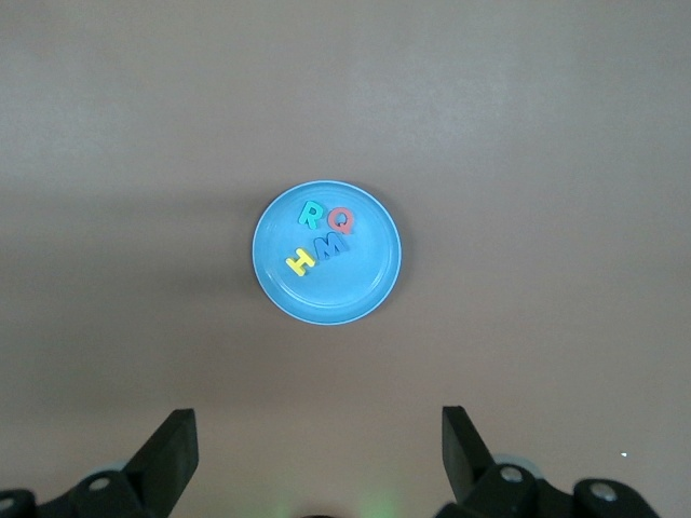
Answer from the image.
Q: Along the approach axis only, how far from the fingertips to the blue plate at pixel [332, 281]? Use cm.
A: 41.9 cm in the pointing direction.
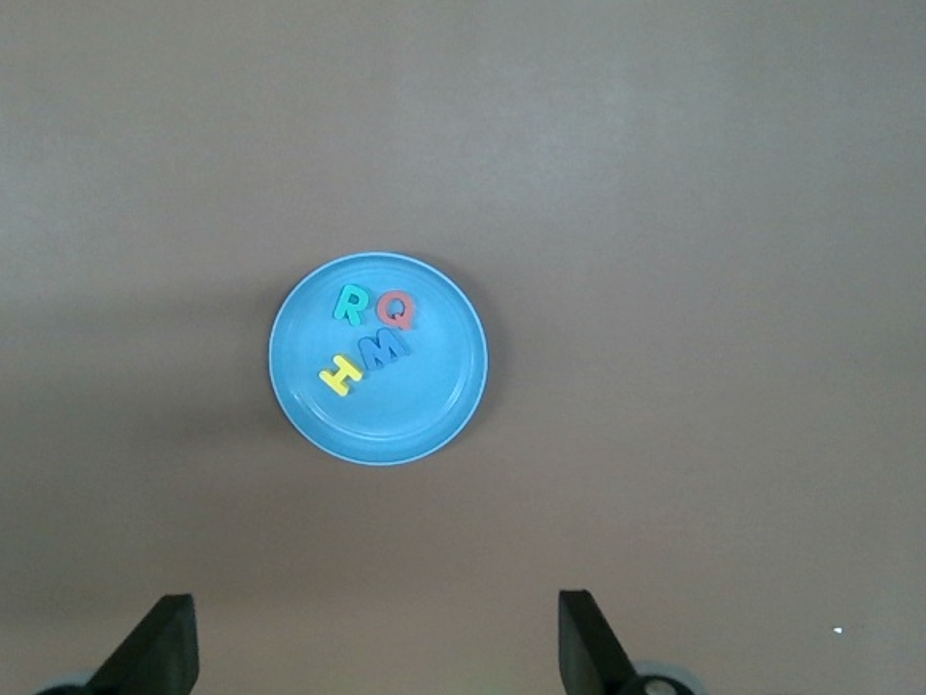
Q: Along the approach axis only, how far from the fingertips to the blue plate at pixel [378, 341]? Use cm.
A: 41.0 cm in the pointing direction.
